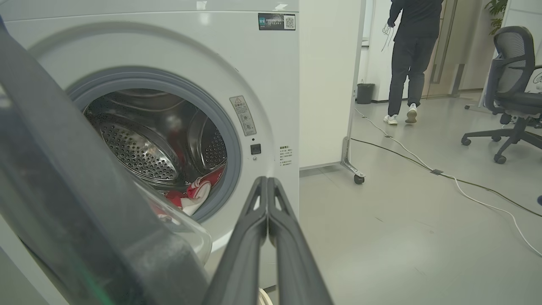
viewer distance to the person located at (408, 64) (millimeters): 1953
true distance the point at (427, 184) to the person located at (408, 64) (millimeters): 1412
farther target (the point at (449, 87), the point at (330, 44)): point at (449, 87)
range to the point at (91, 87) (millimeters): 312
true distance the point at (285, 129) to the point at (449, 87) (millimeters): 4347
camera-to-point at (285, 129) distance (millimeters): 420
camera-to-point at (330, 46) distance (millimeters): 968
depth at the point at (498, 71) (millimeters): 1250
